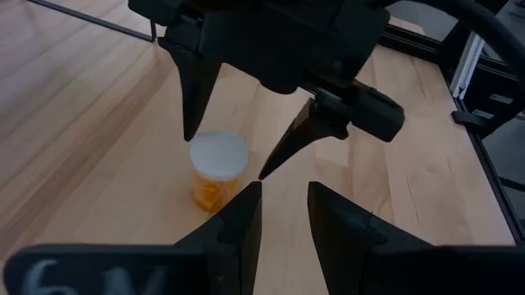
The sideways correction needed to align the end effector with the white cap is five centimetres left.
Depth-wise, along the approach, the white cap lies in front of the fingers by ten centimetres.
